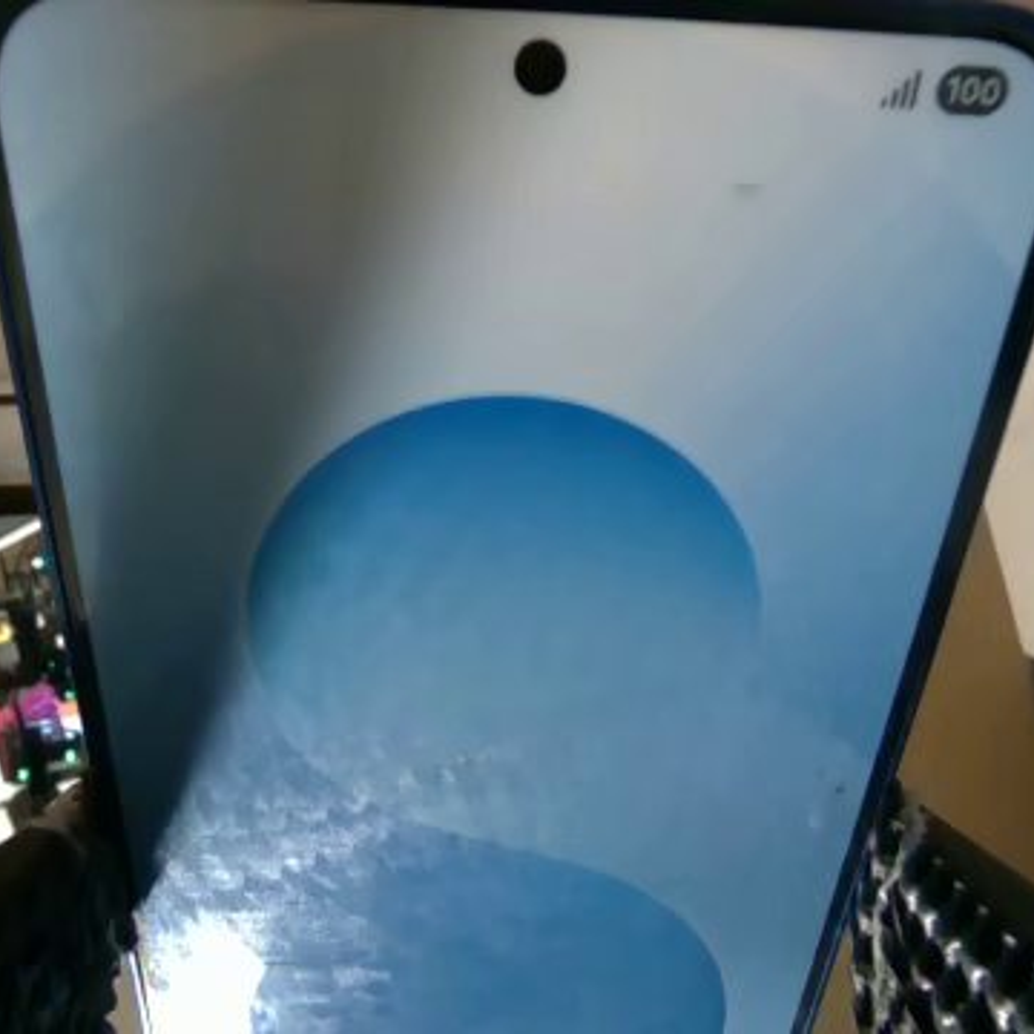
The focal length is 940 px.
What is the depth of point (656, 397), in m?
0.071
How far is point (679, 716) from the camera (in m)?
0.083
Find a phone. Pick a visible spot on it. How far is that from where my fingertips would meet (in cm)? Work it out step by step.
Where the fingertips would meet: at (489, 848), depth ≈ 9.5 cm
Phone: at (521, 297), depth ≈ 6.7 cm
Ahead = object depth - fingertip depth = 6.7 - 9.5 = -2.8 cm
Right of the fingertips ≈ 0.3 cm
Down from the fingertips ≈ -5.0 cm
Distance = √(ahead² + right² + down²) = √((-2.8)² + 0.3² + (-5.0)²) = 5.7 cm
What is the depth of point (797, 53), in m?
0.061
